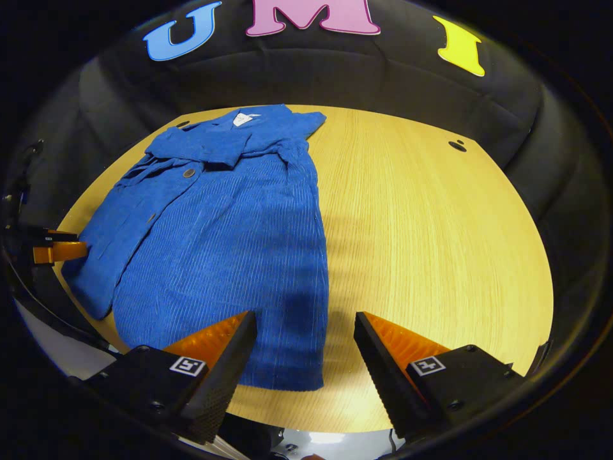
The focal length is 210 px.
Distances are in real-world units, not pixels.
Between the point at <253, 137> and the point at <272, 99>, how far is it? 0.344 metres.
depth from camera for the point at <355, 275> 0.196 metres.
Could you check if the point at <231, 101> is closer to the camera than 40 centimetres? No.
